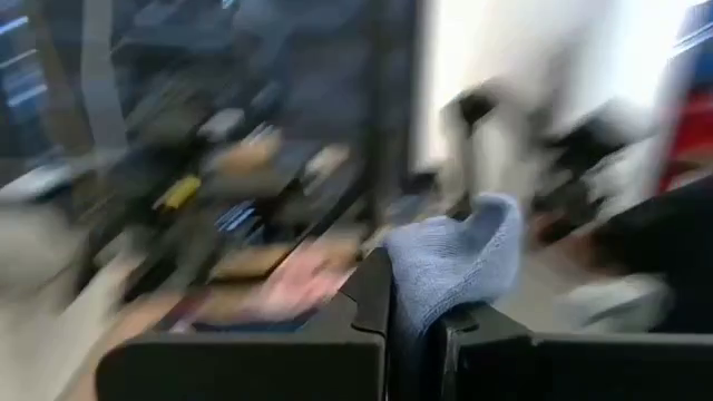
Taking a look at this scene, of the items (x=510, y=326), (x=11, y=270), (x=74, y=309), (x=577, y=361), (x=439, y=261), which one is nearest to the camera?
(x=577, y=361)

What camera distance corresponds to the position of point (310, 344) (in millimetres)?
36

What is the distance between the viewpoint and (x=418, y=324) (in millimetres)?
70

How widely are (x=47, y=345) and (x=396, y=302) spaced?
56.6 centimetres

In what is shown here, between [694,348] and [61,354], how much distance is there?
646 millimetres

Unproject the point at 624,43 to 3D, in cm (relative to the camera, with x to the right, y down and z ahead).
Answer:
(117.9, -71.5, 158.7)

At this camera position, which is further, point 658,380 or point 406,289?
point 406,289

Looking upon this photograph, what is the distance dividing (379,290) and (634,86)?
206.1 cm

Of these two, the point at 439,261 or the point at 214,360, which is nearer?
the point at 214,360

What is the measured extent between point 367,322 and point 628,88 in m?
2.058

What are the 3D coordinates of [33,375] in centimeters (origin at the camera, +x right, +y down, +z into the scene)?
(-39.2, 20.6, 43.1)

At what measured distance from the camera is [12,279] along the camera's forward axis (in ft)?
2.040

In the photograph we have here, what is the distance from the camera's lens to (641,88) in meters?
1.620

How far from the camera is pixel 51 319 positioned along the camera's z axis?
44.9cm

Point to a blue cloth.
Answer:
[457,262]

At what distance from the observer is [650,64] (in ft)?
5.235

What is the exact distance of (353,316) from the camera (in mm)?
65

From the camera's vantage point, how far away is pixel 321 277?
23.93 inches
